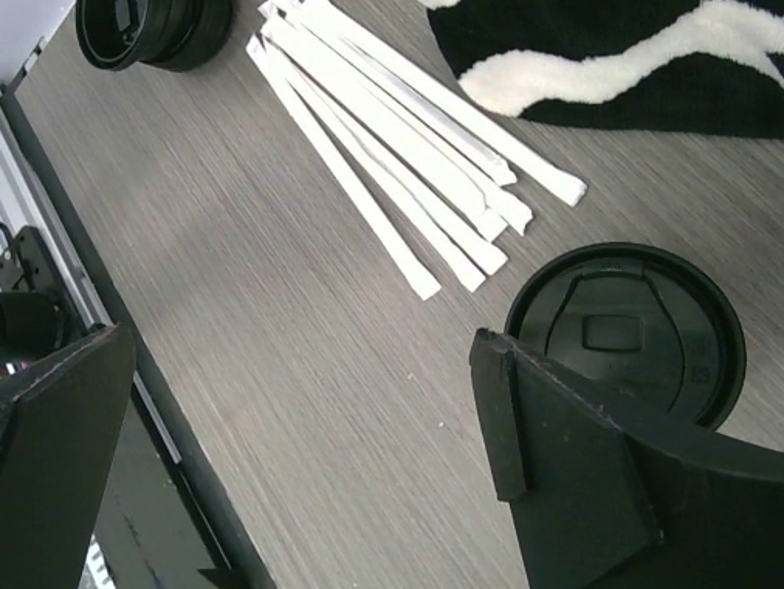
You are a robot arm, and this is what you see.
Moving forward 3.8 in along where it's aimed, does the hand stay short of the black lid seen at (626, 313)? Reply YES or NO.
NO.
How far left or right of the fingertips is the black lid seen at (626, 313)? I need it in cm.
12.3 cm to the right.
